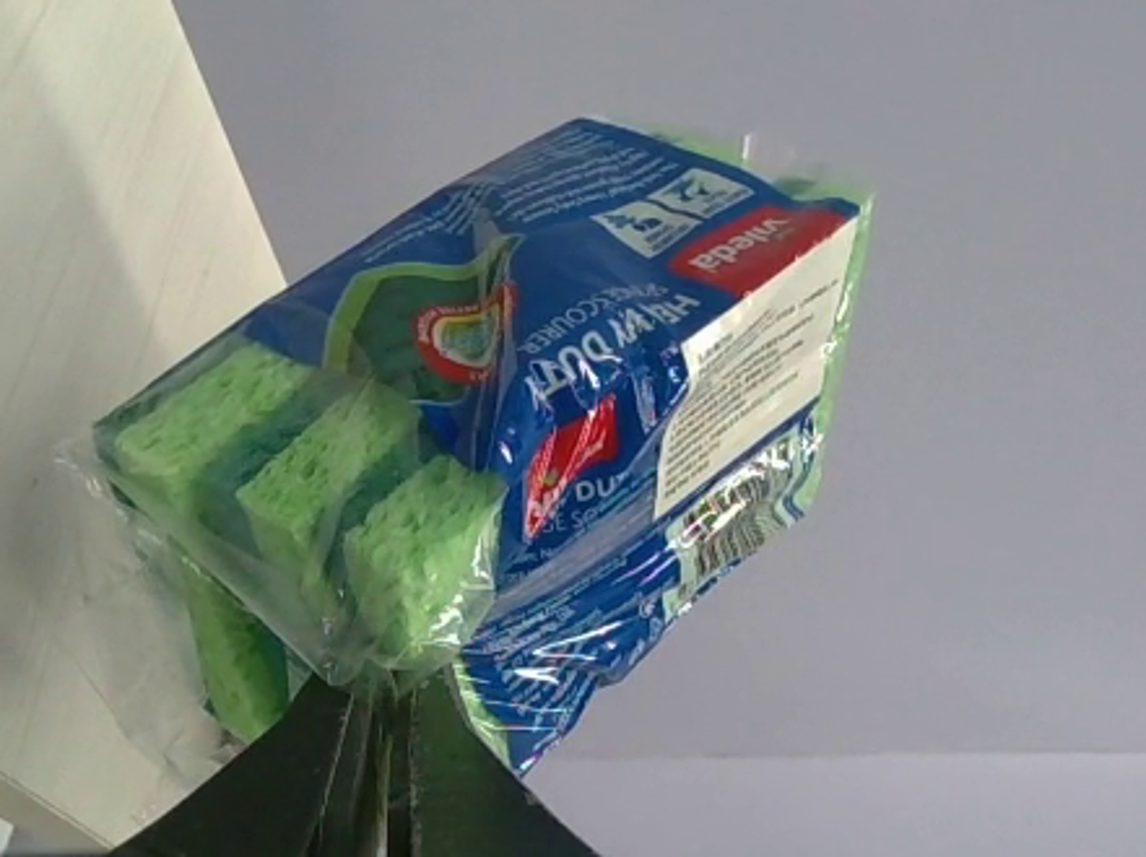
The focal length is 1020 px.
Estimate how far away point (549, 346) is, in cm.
13.3
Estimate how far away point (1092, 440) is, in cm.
48.2
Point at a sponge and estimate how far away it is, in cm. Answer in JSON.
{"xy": [419, 557], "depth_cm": 11.9}
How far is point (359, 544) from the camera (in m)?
0.120
